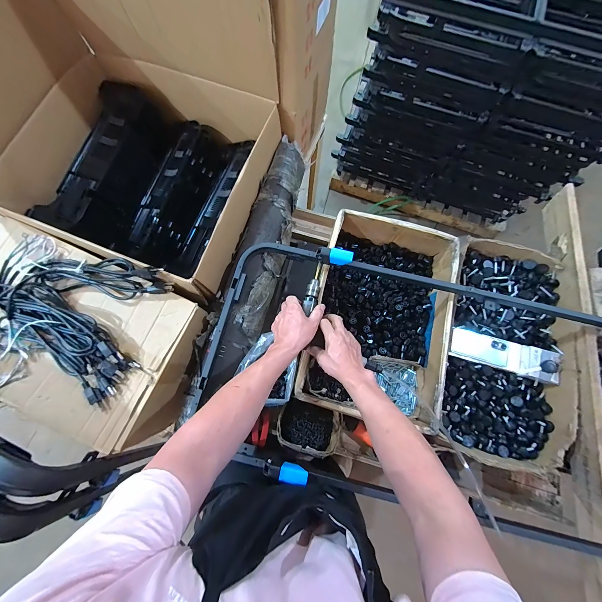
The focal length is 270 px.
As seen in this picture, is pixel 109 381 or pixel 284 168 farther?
pixel 284 168

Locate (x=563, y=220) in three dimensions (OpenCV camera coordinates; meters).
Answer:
(0.786, -0.240, 0.793)

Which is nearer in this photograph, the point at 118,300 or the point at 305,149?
the point at 118,300

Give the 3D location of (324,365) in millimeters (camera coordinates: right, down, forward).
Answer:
(50, 138, 570)

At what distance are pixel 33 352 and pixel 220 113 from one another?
85.4 cm

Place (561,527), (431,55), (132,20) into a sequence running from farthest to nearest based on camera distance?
1. (431,55)
2. (561,527)
3. (132,20)

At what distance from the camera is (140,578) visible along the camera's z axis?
221 millimetres

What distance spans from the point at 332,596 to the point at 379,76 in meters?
1.44

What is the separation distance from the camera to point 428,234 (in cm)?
74.5

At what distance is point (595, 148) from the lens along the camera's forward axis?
3.704 feet

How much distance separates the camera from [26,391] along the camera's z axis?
0.56 metres

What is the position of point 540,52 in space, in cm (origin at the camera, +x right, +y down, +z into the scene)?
(74.8, -77.6, 82.8)

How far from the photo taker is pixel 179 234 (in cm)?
81.6

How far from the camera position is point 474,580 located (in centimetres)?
26.3

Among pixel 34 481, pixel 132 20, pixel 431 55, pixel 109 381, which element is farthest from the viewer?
pixel 431 55

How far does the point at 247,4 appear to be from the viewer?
0.53 m

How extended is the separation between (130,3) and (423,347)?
1108 millimetres

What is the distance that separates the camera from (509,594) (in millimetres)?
260

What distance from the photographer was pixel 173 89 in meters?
0.79

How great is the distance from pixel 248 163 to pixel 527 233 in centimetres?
187.3

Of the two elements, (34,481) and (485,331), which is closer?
(34,481)

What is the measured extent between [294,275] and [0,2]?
936 mm

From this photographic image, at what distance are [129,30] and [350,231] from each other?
758 mm
